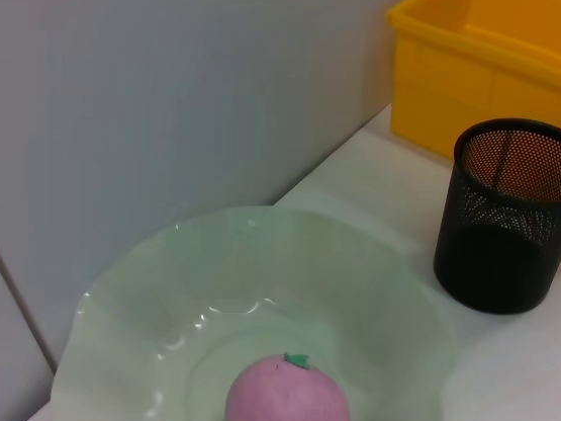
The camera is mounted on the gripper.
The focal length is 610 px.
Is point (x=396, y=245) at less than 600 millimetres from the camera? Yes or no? yes
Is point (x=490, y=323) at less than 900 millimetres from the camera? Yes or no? yes
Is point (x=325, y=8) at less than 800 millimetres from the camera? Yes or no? yes
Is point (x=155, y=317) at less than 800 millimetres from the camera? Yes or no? yes
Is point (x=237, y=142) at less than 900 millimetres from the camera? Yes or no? yes
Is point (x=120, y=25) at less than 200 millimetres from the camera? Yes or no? no
